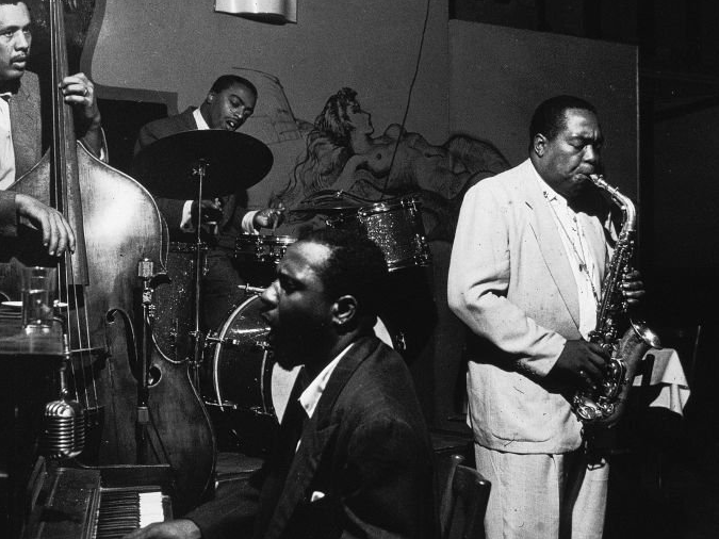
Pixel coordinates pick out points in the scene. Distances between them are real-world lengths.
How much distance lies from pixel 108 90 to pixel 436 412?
6.20 feet

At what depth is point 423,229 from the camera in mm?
3748

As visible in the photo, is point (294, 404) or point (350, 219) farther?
point (350, 219)

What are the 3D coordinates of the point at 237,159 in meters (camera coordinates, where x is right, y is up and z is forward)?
(-0.44, 0.39, 3.30)

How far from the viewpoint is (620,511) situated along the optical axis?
464 cm

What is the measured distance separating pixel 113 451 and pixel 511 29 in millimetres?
2562

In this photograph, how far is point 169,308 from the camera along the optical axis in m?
2.92

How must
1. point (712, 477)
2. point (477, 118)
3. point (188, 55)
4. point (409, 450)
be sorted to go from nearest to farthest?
point (409, 450) → point (188, 55) → point (477, 118) → point (712, 477)

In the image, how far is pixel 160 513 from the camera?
2.05 m

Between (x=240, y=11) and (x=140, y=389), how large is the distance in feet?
4.81

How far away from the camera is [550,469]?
2.62m

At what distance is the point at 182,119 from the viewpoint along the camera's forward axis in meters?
3.31

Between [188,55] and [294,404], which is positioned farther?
[188,55]

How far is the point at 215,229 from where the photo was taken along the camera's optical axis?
3385 millimetres

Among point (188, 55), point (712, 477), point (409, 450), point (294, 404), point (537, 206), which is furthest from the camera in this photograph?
point (712, 477)

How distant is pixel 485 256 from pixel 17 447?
58.8 inches

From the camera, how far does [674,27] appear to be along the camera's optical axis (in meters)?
4.66

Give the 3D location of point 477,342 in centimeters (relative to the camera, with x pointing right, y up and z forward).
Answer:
(36, -22, 276)

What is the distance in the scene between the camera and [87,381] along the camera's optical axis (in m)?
2.65

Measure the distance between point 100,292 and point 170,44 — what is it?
103 centimetres

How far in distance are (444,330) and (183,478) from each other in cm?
151

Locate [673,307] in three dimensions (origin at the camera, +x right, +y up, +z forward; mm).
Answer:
(1997, -240, 5773)

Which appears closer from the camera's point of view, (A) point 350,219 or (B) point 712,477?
(A) point 350,219
